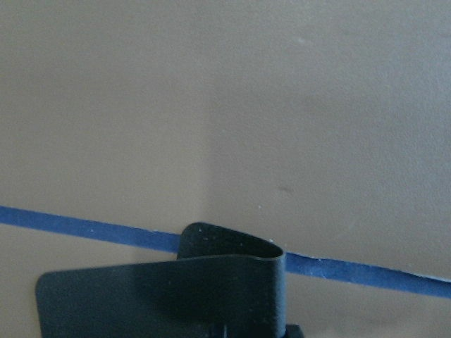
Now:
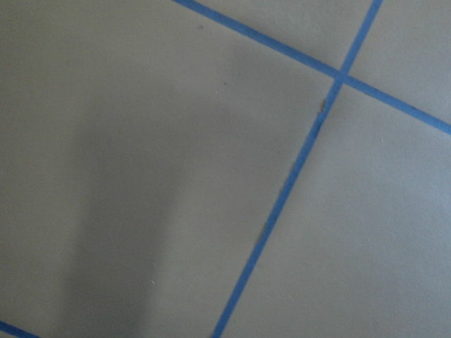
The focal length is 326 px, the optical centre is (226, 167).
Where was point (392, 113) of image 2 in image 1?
out of view
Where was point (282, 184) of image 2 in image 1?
out of view
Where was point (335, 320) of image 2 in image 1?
out of view
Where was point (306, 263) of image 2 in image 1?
out of view
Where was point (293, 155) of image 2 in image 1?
out of view
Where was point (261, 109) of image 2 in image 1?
out of view
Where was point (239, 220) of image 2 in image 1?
out of view
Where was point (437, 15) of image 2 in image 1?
out of view
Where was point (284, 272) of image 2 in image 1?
out of view
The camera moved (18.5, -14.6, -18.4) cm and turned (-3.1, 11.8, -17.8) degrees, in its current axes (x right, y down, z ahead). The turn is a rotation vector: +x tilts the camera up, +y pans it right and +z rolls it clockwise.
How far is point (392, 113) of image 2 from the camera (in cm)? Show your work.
Match in image 1: out of view, so can't triangulate
Estimated depth: about 35.4 cm
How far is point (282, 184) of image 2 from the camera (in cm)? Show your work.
Match in image 1: out of view, so can't triangulate
Estimated depth: about 35.3 cm
